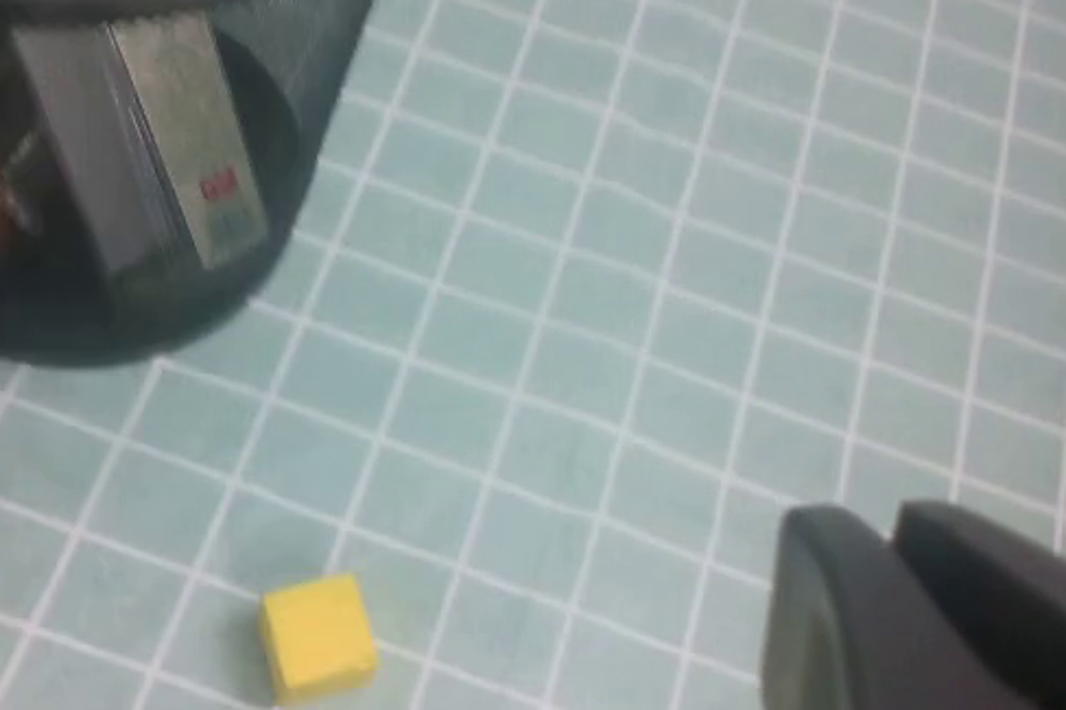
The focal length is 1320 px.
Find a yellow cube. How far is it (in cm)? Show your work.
Pixel: (317, 639)
Edges: (304, 583), (331, 692)
Apparent size = sqrt((331 - 304)^2 + (692 - 583)^2) = 112 px
Physical size: about 4.1 cm
Distance = focal length * physical size / apparent size = 1320 * 4.1 / 112 = 48.3 cm
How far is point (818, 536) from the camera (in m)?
0.11
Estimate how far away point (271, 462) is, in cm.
55.6
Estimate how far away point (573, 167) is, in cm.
64.6
